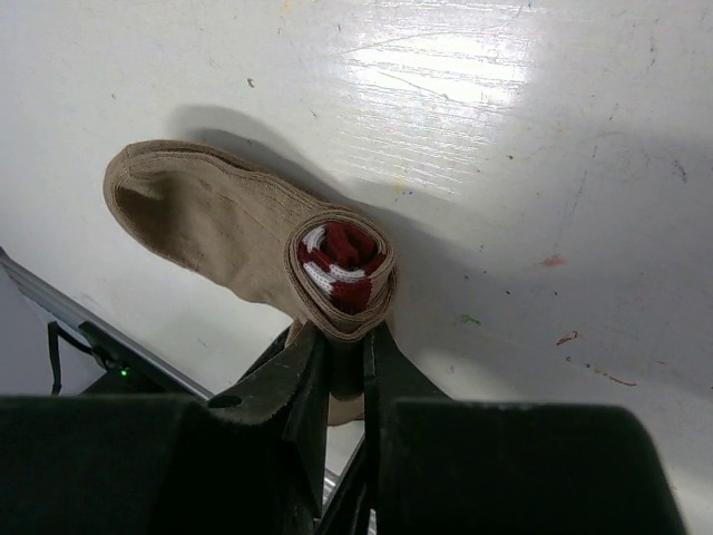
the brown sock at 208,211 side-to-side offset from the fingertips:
6.0 centimeters to the left.
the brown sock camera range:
18.1 centimeters.
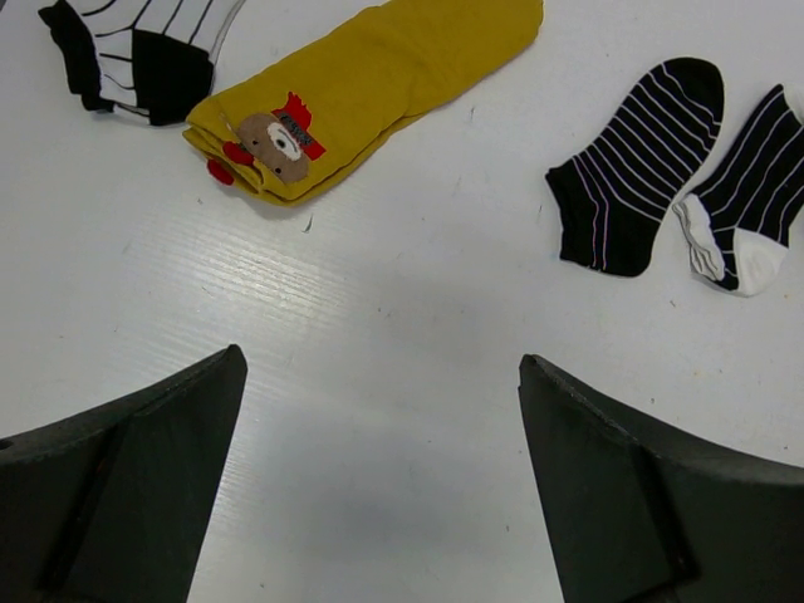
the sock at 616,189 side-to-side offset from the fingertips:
16.5 centimeters to the right.
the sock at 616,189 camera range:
36.7 centimeters.
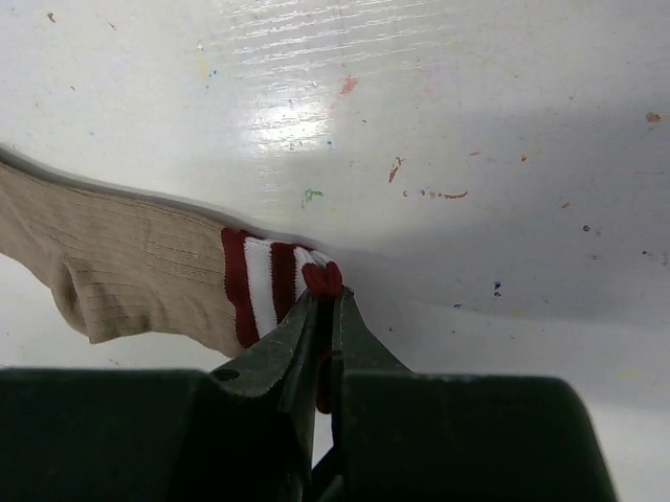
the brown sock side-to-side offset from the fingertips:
9.7 centimeters to the left.
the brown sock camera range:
19.5 centimeters.
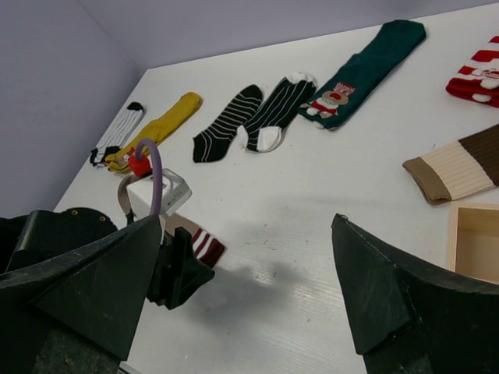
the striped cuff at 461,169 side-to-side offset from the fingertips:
25.9 centimeters to the right.
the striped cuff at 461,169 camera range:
37.5 centimeters.
